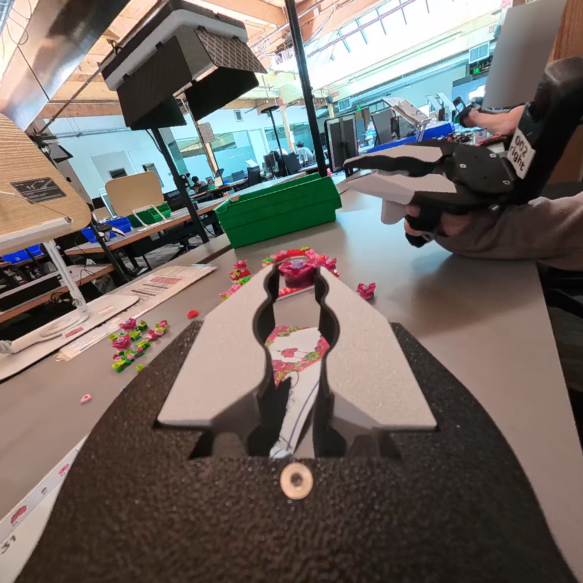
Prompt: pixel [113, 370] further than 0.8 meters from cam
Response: No.

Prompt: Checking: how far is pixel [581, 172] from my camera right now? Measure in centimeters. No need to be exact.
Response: Approx. 121 centimeters.

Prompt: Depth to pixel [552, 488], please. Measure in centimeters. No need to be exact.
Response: Approx. 12 centimeters.

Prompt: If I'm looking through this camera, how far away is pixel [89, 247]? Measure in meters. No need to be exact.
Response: Approx. 1.71 meters.

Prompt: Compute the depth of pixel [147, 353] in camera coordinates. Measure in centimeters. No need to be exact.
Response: Approx. 33 centimeters.

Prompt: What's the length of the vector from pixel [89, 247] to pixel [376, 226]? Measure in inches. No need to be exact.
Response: Approx. 74 inches.

